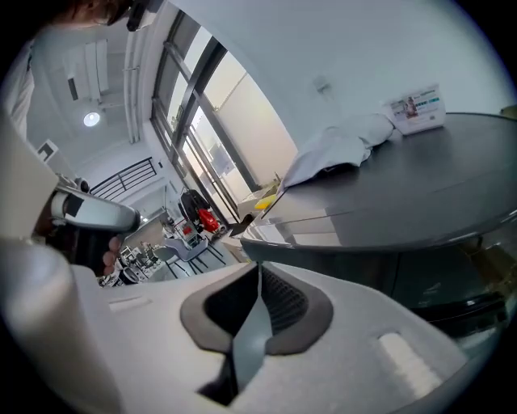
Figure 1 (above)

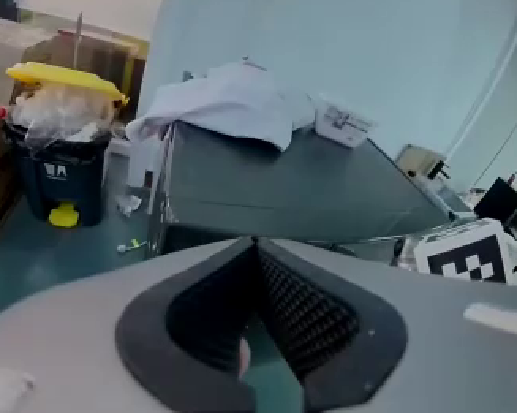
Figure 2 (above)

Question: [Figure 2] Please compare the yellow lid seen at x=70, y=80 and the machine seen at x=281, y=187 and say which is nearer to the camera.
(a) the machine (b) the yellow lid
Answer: (a)

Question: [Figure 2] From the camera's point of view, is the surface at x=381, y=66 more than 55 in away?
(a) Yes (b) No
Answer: (b)

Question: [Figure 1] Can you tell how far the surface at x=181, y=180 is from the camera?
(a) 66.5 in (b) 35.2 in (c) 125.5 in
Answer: (c)

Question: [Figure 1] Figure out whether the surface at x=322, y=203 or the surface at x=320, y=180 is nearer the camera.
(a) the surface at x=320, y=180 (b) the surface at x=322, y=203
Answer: (b)

